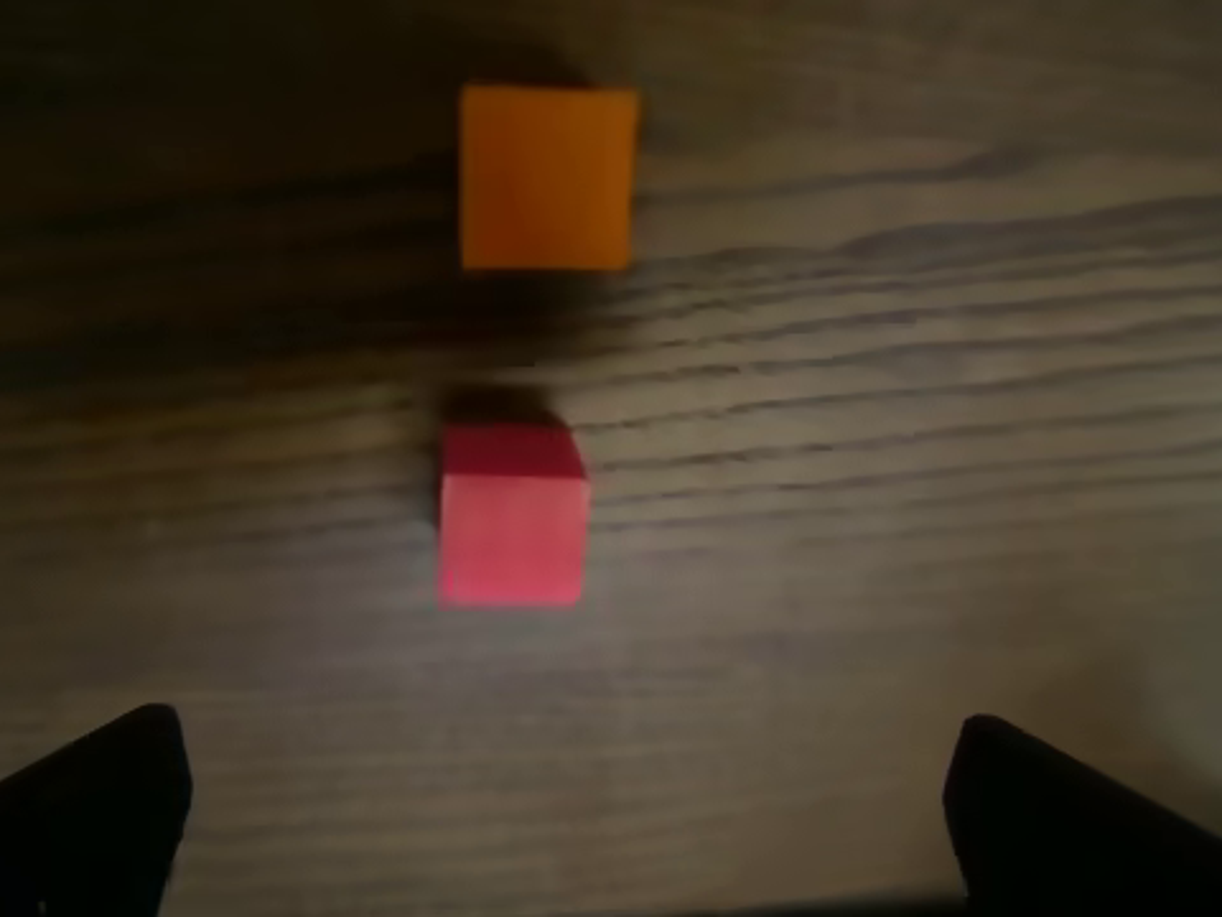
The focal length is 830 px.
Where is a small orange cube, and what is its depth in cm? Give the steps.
Location: (551, 138)
Edges: (549, 90), (549, 268)
Apparent size = 268 - 90 = 178 px
Physical size: about 2.6 cm
Depth = focal length * physical size / apparent size = 830 * 2.6 / 178 = 12.1 cm
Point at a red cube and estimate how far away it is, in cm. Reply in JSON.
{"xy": [515, 495], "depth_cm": 14.4}
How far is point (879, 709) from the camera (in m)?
0.210
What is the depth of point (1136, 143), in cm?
16.3
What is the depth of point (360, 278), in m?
0.151
